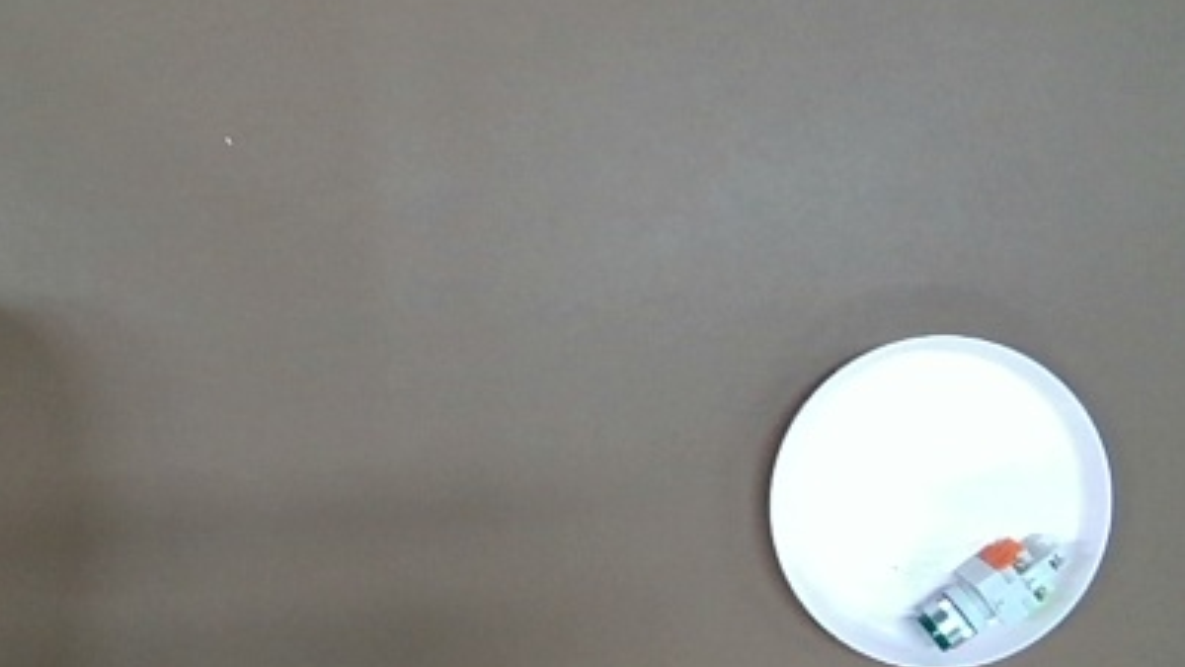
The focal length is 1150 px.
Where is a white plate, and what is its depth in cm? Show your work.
Location: (937, 449)
Endpoints: (771, 502), (1112, 502)
Apparent size = 1112 - 771 = 341 px
Physical size: about 18.6 cm
Depth = focal length * physical size / apparent size = 1150 * 18.6 / 341 = 62.7 cm
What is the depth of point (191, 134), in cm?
64.9
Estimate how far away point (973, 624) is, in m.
0.620
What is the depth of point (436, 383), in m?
0.650
